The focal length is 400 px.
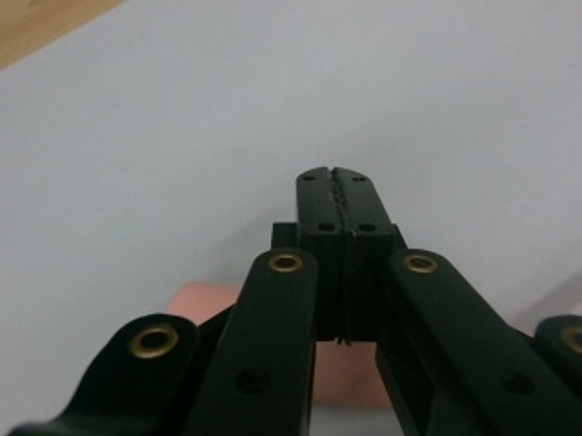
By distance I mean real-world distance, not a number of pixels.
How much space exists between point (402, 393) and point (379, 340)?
0.047ft

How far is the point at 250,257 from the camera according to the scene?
0.138 meters

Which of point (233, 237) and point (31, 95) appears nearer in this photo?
point (233, 237)

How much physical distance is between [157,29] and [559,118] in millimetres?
178

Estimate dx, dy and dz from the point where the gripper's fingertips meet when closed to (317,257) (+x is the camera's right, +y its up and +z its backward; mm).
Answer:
(-8, -6, 28)

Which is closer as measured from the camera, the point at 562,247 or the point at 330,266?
the point at 330,266

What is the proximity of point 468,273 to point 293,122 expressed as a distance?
0.085m

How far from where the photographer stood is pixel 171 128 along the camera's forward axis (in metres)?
0.167

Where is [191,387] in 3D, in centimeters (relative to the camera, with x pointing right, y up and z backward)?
(-1.4, -2.5, -5.8)

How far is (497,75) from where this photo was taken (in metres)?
0.145

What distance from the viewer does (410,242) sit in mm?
128

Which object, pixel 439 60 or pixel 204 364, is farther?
pixel 439 60

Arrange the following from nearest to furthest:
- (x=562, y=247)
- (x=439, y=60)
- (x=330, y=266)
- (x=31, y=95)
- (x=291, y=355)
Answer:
1. (x=291, y=355)
2. (x=330, y=266)
3. (x=562, y=247)
4. (x=439, y=60)
5. (x=31, y=95)

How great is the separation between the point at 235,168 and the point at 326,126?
1.52 inches

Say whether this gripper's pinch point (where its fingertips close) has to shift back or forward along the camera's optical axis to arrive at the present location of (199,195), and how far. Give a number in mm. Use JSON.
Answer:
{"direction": "forward", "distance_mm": 41}

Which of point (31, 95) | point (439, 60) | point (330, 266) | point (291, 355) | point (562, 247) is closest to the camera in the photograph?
point (291, 355)

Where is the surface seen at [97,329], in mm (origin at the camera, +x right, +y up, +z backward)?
(-68, -39, -139)

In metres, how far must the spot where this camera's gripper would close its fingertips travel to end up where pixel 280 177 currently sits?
0.044

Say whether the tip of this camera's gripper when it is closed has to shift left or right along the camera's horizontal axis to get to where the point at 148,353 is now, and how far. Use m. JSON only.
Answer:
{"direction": "left", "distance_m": 0.034}

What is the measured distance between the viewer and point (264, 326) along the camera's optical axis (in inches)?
2.40

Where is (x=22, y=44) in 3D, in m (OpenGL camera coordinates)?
(-0.157, 0.102, -0.235)

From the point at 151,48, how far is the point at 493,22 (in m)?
0.151

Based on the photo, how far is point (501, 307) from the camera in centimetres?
11.6

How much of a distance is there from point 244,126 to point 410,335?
11.6 cm

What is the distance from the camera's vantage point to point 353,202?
3.59 inches

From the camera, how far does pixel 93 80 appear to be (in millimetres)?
187

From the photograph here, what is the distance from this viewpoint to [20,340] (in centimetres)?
14.4
